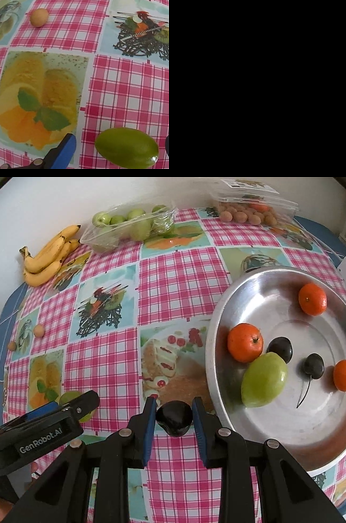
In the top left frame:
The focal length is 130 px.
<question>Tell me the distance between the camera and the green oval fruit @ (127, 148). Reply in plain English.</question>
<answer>The z-distance from the camera to the green oval fruit @ (127, 148) is 9.0 centimeters.</answer>
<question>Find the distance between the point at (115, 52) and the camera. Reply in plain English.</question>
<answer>Relative to the camera, the point at (115, 52) sits at a depth of 14.5 centimeters.</answer>
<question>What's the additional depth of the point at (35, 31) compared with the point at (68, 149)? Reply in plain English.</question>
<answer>The point at (35, 31) is more remote from the camera than the point at (68, 149) by 7.3 centimeters.</answer>
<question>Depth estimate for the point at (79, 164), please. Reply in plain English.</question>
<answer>Looking through the camera, the point at (79, 164) is about 11.6 centimeters away.</answer>
